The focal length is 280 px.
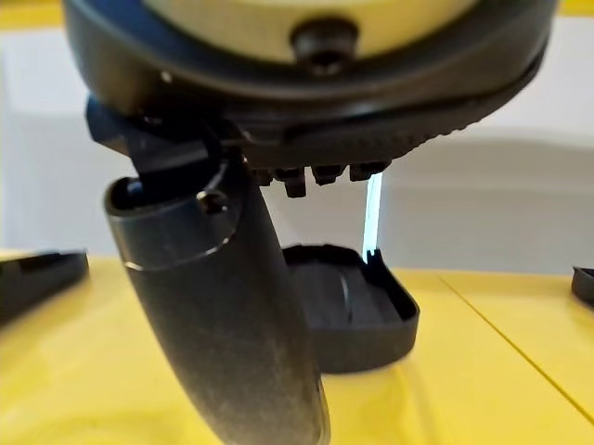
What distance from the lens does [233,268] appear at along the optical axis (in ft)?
0.190

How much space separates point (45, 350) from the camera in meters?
0.267

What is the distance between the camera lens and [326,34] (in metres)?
0.044

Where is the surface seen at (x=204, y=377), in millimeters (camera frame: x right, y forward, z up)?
(-22, 67, -35)

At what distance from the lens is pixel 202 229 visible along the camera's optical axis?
54mm

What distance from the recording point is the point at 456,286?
0.444 m

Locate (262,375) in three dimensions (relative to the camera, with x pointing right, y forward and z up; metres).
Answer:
(-0.008, 0.068, -0.035)

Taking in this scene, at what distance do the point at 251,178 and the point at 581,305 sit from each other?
1.756ft

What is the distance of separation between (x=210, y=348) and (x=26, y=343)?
0.336 metres

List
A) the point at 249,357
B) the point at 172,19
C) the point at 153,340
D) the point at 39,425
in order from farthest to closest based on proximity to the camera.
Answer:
the point at 153,340 → the point at 39,425 → the point at 249,357 → the point at 172,19

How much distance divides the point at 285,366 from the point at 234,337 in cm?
1.6

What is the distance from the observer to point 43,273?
0.355 metres

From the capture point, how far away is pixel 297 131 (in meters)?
0.058

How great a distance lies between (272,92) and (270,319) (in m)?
0.048

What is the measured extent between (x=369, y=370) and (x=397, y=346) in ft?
0.107

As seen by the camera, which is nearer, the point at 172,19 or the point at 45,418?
the point at 172,19

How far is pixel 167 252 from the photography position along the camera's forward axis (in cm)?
5.4

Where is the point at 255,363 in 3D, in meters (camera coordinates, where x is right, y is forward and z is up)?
(-0.010, 0.066, -0.031)

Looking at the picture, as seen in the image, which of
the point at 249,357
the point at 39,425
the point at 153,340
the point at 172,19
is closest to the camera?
the point at 172,19

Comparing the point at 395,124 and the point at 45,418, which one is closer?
the point at 395,124

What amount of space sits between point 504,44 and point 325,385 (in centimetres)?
24.6

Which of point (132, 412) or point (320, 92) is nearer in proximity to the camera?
point (320, 92)

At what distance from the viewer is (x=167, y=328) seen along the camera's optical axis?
6.2 cm
